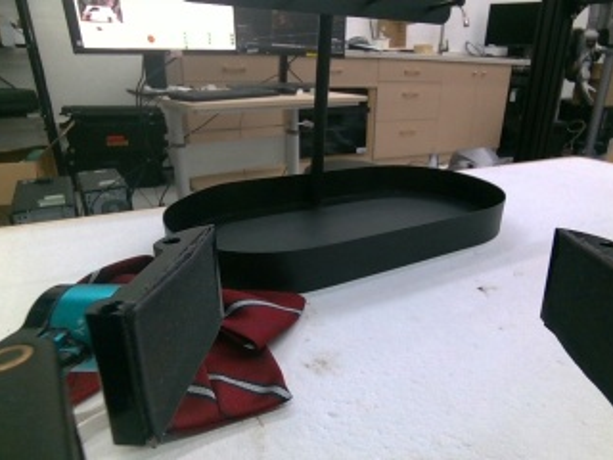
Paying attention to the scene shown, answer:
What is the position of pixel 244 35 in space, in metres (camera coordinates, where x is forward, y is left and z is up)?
(1.780, 0.261, 0.827)

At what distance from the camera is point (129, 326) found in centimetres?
6.5

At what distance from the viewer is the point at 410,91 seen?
3.028m

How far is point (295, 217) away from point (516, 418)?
0.251 metres

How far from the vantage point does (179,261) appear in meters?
0.083

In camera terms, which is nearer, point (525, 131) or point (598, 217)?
point (598, 217)

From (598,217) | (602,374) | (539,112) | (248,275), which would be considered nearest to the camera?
(602,374)

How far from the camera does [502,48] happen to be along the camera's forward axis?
3408mm

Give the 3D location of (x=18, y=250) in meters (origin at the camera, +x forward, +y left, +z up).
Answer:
(0.325, 0.214, -0.015)

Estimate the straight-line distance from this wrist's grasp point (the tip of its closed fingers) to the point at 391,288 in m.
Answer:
0.154

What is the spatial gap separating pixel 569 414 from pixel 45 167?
2.540 meters

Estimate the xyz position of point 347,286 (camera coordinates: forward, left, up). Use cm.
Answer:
(26.0, -2.6, -3.5)

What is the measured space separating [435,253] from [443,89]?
10.505 ft

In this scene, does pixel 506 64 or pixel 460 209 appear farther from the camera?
pixel 506 64

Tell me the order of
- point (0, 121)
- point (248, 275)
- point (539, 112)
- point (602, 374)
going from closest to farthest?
point (602, 374) → point (248, 275) → point (539, 112) → point (0, 121)

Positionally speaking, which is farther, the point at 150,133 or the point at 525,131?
the point at 150,133

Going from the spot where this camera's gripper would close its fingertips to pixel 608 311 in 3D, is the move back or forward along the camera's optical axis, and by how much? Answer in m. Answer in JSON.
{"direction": "back", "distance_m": 0.038}

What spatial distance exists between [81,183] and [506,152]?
11.466ft

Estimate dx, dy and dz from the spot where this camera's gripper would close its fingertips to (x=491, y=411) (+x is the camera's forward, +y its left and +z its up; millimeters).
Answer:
(53, -56, -68)

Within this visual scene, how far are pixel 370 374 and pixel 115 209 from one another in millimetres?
1564

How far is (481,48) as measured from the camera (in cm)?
341.1

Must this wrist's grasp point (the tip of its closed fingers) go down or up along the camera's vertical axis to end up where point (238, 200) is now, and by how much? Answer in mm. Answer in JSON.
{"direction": "up", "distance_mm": 33}

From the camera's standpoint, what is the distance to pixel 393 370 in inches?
7.39

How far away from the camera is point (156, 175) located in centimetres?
275.0

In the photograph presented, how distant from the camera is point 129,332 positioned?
6.5 centimetres

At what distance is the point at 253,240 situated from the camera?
330 mm

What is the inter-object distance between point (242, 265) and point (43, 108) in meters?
2.706
